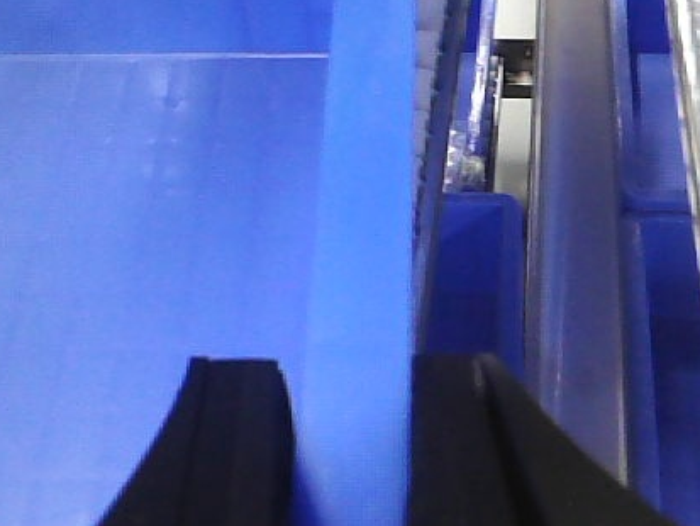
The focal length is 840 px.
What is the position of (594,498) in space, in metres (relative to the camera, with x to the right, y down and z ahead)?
(0.022, 0.021, 0.081)

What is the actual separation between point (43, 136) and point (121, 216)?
49mm

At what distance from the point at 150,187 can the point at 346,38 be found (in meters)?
0.192

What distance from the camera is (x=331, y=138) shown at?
126 mm

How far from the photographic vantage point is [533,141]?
0.482 m

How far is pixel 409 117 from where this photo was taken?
14.2cm

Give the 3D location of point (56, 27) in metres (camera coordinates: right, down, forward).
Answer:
(-0.113, -0.091, 0.317)

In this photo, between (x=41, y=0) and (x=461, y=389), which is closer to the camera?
(x=461, y=389)

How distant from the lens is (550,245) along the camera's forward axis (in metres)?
0.418

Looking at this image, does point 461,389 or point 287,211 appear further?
point 287,211

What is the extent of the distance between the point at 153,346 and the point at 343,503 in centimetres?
19.7

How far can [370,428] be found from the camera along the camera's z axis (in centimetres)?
10.8

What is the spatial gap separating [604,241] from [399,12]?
298 millimetres

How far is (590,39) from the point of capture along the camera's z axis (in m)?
0.544

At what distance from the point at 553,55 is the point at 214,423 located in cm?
48.6

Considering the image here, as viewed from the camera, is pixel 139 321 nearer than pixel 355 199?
No

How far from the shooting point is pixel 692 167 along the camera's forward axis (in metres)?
0.430

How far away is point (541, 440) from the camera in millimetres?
92

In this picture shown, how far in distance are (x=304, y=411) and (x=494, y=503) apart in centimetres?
3.3

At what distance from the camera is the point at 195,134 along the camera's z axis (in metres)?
0.317

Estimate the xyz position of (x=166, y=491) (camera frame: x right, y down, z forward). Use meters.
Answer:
(-0.018, 0.022, 0.084)
